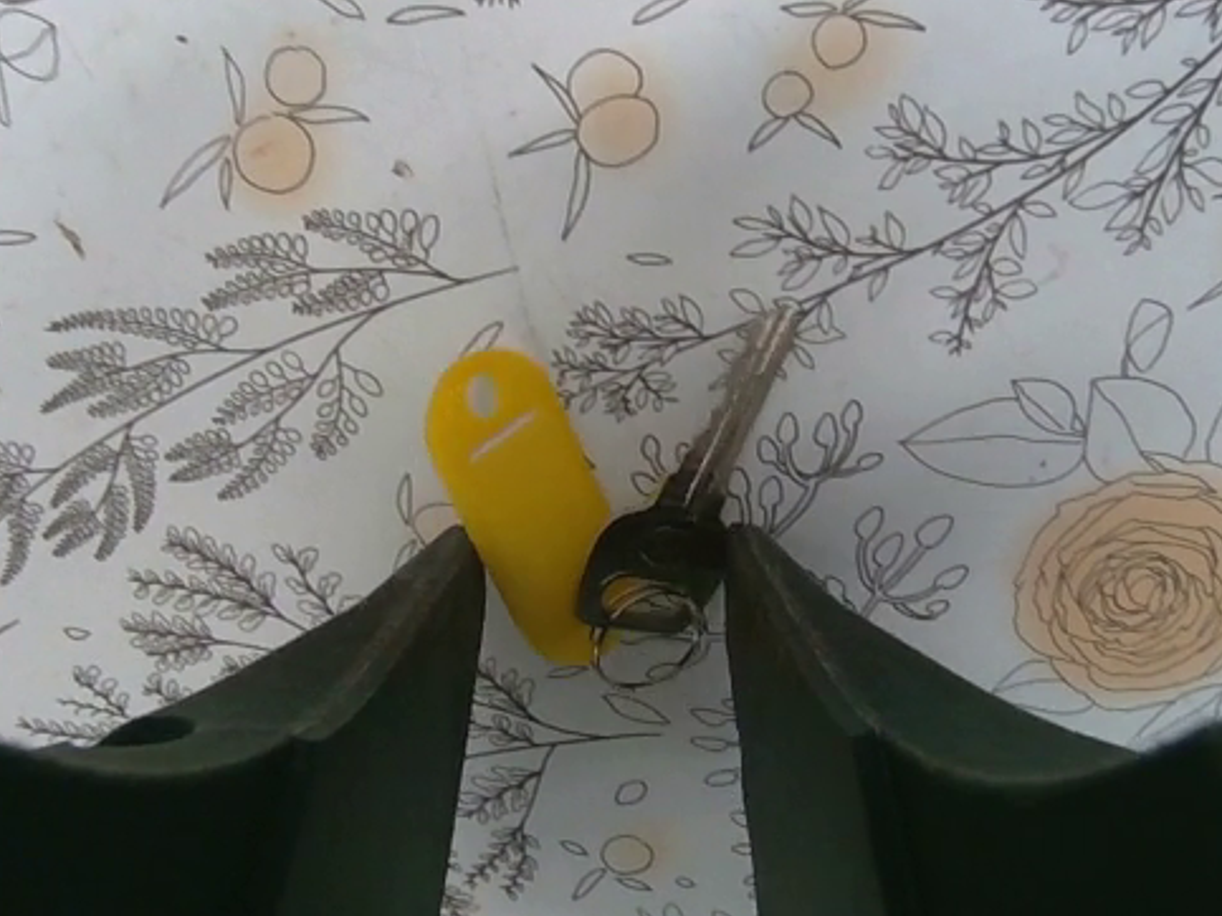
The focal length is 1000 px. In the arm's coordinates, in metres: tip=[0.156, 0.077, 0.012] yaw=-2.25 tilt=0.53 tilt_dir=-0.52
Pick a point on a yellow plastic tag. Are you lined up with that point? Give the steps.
Yellow plastic tag: at (504, 451)
Going straight down, the gripper lands at: (601, 551)
Offset right in the picture ≈ -0.014 m
Offset up in the picture ≈ 0.016 m
Picture right, in the arm's axes = (cos(yaw), sin(yaw)) = (cos(-2.25), sin(-2.25)) = (-0.628, -0.778)
Picture up, in the arm's axes = (-sin(yaw), cos(yaw)) = (0.778, -0.628)
Move = offset right × picture right + offset up × picture up = -0.014 × (-0.628, -0.778) + 0.016 × (0.778, -0.628) = (0.021, 0.001) m
New position = tip + move = (0.156, 0.077) + (0.021, 0.001) = (0.177, 0.078) m
Distance to move = √(0.021² + 0.001²) = 0.021 m
Lined up (within 0.02 m)? 0.021 ≥ 0.02, so no
